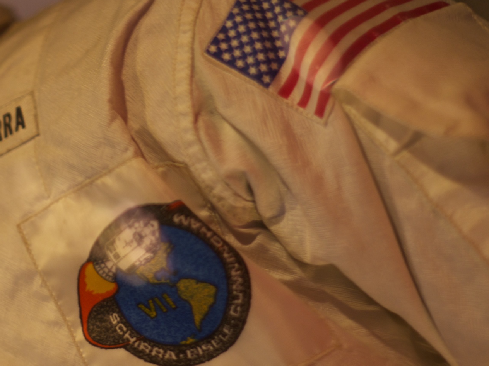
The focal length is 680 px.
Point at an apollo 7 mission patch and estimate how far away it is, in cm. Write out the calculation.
Position in the image: (163, 287)
Edge pixels: (84, 263), (248, 314)
Size in pixels = √((248 − 84)² + (314 − 263)²) = 172 px
Real size ≈ 9.6 cm
Depth = focal length × real size ÷ size in pixels = 680 × 9.6 ÷ 172 = 38.0 cm
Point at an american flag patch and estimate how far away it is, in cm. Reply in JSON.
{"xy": [312, 23], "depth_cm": 35.8}
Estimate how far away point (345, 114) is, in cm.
34.6
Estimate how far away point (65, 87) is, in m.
0.404
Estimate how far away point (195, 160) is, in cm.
37.1
